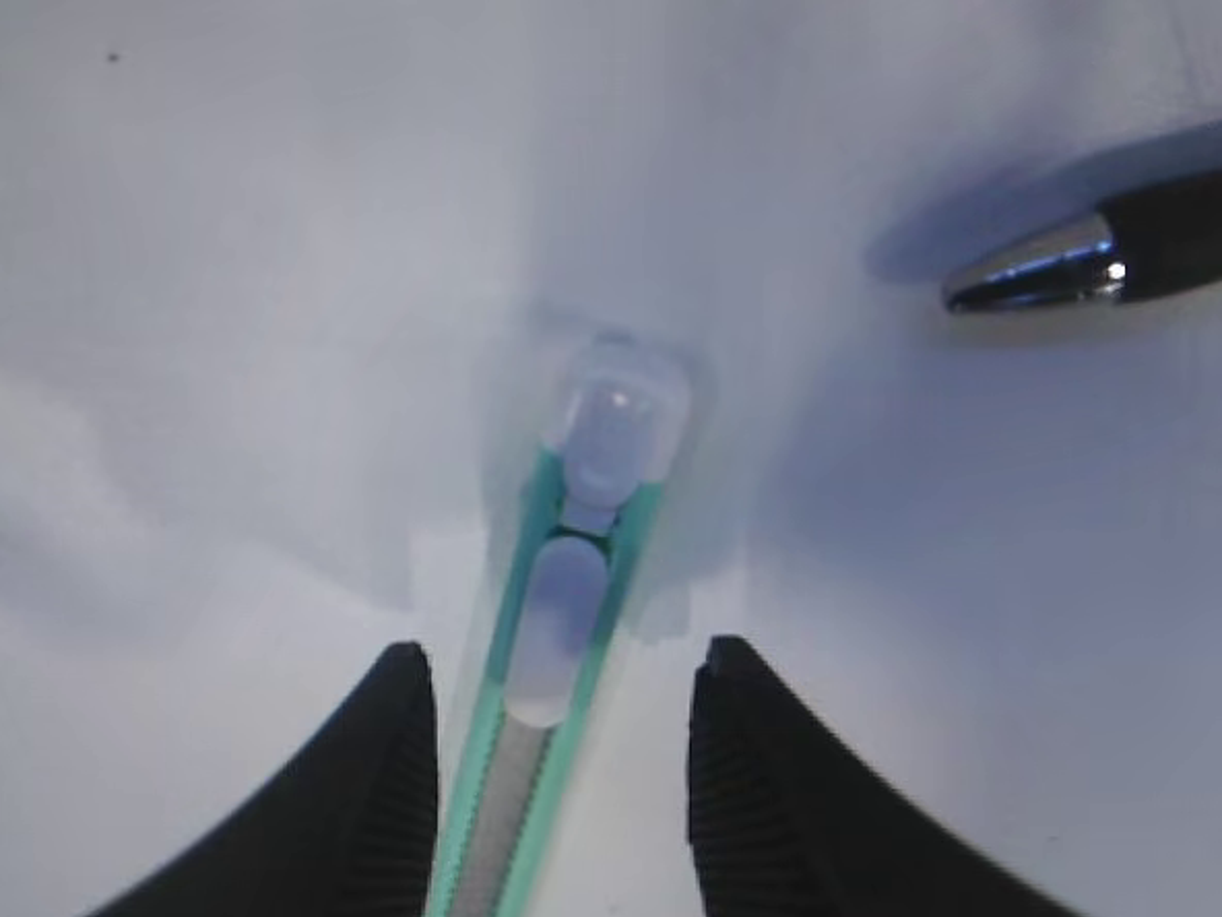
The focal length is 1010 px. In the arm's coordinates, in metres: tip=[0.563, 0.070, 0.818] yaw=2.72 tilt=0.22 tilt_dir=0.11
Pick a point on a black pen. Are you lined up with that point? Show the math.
Black pen: at (1150, 242)
Going straight down, the gripper lands at: (563, 635)
Offset right in the image ≈ 0.056 m
Offset up in the image ≈ 0.050 m
Image right, in the arm's axes = (cos(yaw), sin(yaw)) = (cos(2.72), sin(2.72)) = (-0.912, 0.409)
Image up, in the arm's axes = (-sin(yaw), cos(yaw)) = (-0.409, -0.912)
Move = offset right × image right + offset up × image up = 0.056 × (-0.912, 0.409) + 0.050 × (-0.409, -0.912) = (-0.072, -0.023) m
New position = tip + move = (0.563, 0.070) + (-0.072, -0.023) = (0.491, 0.047) m
Length of the move = √((-0.072)² + (-0.023)²) = 0.076 m
Lined up (within 0.02 m)? 0.076 ≥ 0.02, so no
